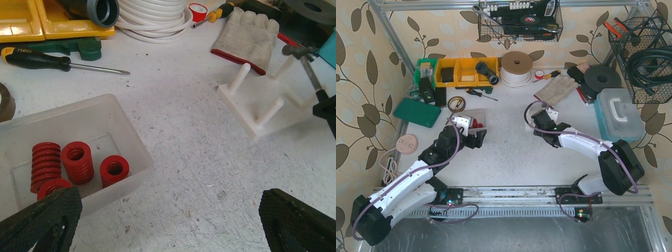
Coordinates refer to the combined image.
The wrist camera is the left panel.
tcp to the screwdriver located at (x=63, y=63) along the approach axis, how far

Around 26.9 cm forward.

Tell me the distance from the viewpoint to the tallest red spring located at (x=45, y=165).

About 21.9 cm.

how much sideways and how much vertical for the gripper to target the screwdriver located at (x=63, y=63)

Shift it 17.9 cm to the left and 2.5 cm up.

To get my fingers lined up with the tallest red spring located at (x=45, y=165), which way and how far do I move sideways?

13.7 cm to the left, more or less.

